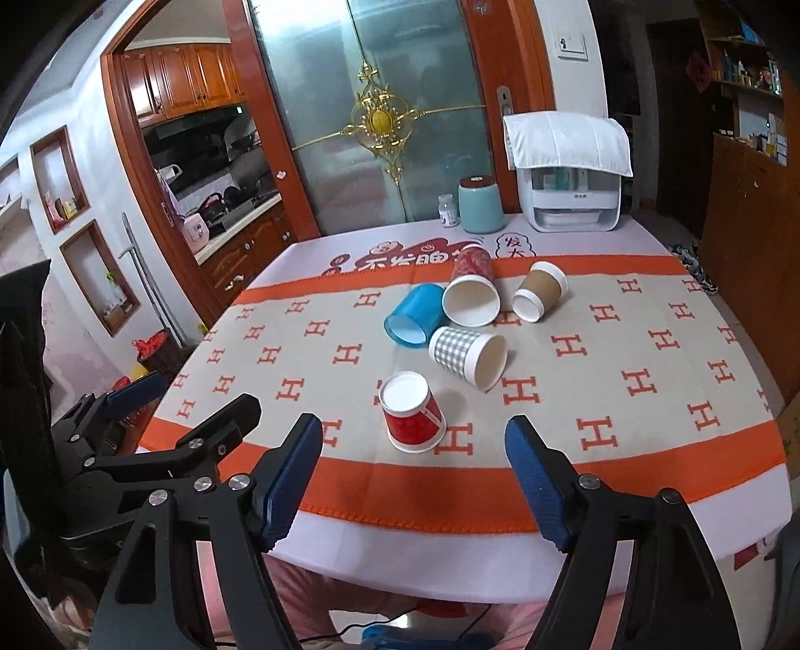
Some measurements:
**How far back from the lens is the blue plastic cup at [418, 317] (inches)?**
Approximately 18 inches.

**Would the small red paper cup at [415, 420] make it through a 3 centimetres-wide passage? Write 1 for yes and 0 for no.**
0

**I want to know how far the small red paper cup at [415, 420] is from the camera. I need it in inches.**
It's roughly 13 inches from the lens.

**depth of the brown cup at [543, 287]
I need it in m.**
Roughly 0.46 metres.

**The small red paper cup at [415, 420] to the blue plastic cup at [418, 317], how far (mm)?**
Around 185 millimetres, point to point.

